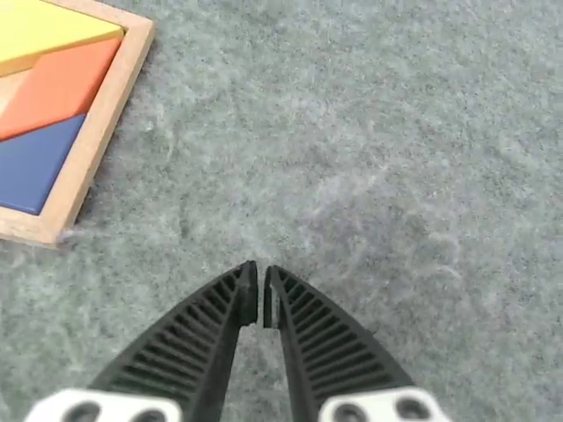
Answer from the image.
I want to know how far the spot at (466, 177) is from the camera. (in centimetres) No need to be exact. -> 22 cm
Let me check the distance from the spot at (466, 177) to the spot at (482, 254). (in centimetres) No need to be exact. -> 4 cm
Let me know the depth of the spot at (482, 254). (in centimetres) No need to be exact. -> 20 cm
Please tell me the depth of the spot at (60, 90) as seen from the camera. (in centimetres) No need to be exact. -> 17 cm
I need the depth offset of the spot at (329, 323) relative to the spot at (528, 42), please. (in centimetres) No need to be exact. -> -17 cm
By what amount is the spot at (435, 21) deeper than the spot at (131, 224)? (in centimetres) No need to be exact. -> 9 cm
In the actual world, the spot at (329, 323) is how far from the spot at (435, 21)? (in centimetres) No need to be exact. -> 23 cm
